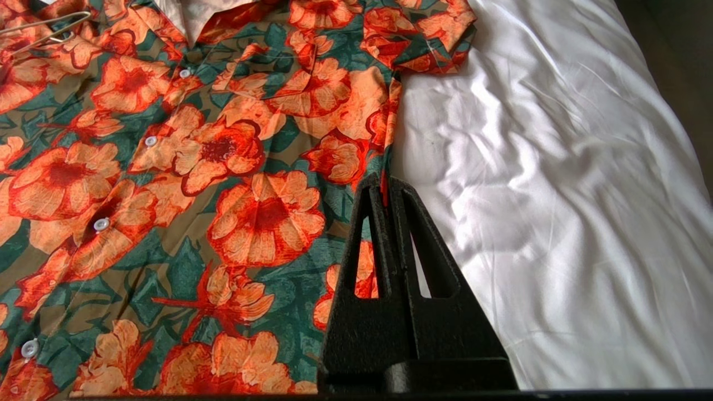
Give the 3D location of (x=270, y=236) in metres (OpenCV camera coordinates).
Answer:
(-0.077, 0.034, 0.313)

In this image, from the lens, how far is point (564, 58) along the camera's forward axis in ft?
1.387

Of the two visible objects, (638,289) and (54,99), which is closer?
(638,289)

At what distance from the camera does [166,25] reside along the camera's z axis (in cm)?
48.4

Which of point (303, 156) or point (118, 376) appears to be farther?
point (303, 156)

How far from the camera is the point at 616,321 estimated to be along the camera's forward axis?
26.1 centimetres

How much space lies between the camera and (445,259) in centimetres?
9.4

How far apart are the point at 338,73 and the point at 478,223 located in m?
0.239

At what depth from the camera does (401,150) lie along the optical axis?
36.0cm

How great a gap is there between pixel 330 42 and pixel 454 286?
0.432m

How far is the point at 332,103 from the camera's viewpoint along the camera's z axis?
40.5 centimetres

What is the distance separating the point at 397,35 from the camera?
0.450m

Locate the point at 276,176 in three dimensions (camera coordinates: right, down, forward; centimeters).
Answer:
(-8.0, -2.1, 34.7)

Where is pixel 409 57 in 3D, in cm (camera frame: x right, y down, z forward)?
(5.7, -15.7, 40.3)

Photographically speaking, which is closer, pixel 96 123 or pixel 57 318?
pixel 57 318

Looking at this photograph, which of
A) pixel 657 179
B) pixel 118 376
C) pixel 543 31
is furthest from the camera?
pixel 543 31

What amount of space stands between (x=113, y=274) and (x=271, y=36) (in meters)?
0.342

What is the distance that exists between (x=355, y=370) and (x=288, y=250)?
248 millimetres

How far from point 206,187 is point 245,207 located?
0.169 ft

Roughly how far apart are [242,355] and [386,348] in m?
0.231

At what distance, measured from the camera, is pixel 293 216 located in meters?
0.321

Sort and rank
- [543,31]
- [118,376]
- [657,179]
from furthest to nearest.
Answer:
[543,31] > [657,179] > [118,376]

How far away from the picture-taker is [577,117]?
373 mm
